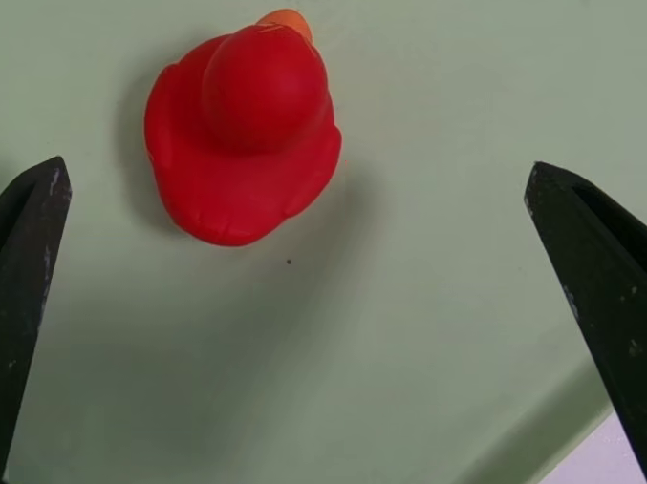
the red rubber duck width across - 1.7 inches.
